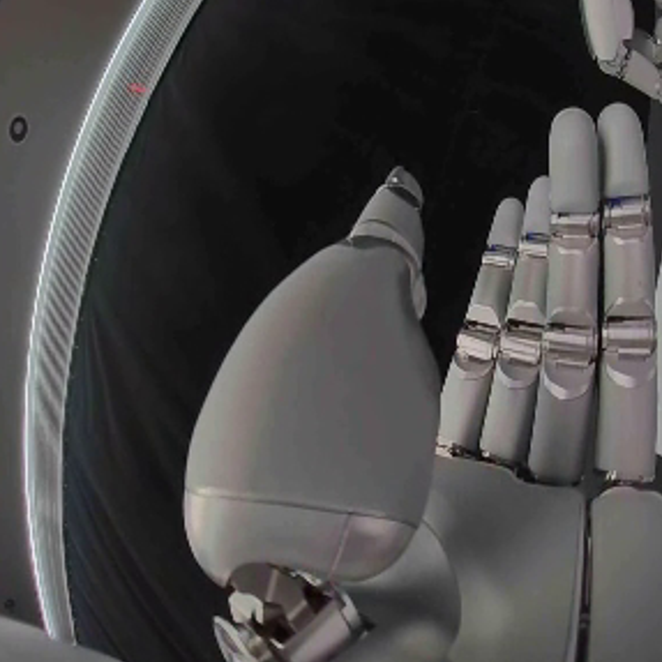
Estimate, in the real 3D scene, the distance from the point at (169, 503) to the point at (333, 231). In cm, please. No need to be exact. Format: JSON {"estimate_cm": 74}
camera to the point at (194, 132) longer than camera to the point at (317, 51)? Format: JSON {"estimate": true}
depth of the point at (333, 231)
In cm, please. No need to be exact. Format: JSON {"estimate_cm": 65}
